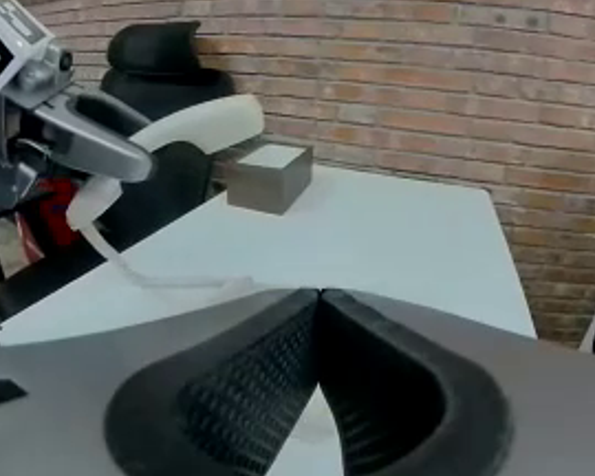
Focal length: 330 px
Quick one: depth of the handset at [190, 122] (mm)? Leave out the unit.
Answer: 243
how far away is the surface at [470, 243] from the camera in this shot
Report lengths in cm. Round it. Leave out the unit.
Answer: 60
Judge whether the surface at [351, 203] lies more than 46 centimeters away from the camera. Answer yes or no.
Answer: Yes.
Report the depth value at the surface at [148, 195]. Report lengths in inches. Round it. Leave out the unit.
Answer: 41
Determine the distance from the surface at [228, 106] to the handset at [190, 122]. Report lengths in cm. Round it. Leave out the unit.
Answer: 3
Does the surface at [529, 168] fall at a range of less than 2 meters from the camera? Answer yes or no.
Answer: Yes.
